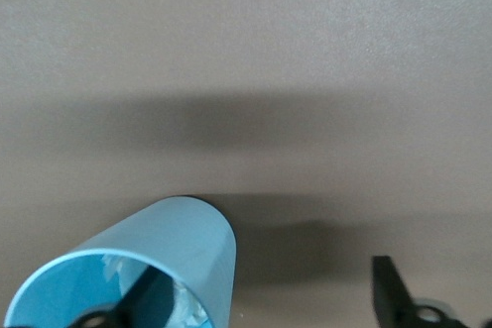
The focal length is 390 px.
Determine the left-right offset of the blue cup at (181, 236) from the fingertips. [cm] No need to be exact. Use a full sentence.
With respect to the gripper tips, the lateral displacement of the blue cup at (181, 236) is 4 cm left.
Estimate how far from the lens the blue cup at (181, 236) is. [cm] No need to be exact. Use a full sentence.
The blue cup at (181, 236) lies at roughly 16 cm from the camera.
